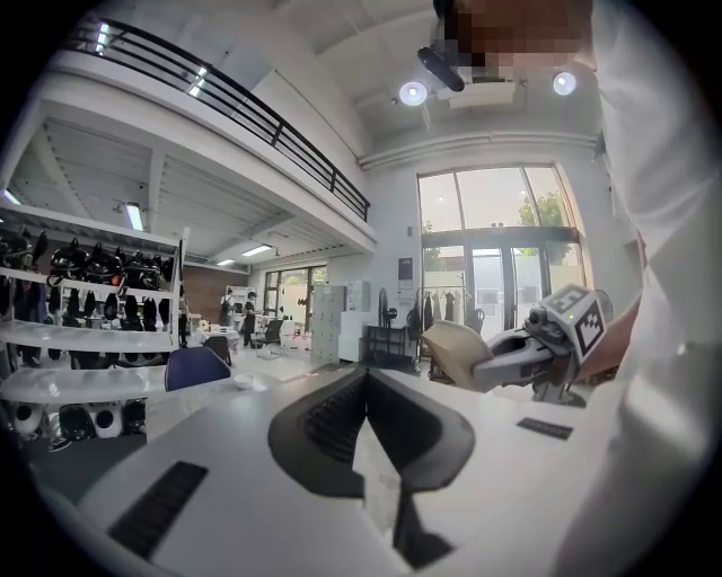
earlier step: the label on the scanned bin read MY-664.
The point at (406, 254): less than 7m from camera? yep
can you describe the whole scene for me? it's a fisheye view of a bright, high-ceilinged workspace with a railed upper level and tall glass doors at the back. shelves full of dark gear stand on the left, and a couple of people are in the background. a white table fills the foreground, with someone in white close by on the right.
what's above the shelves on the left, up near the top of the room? there's an upper level with a dark railing above them.
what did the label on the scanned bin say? it said MY-664.
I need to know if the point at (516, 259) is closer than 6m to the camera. yep
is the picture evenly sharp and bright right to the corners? no, the corners fade to black around the round fisheye view, and the far details look soft.
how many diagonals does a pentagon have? a pentagon has five diagonals.
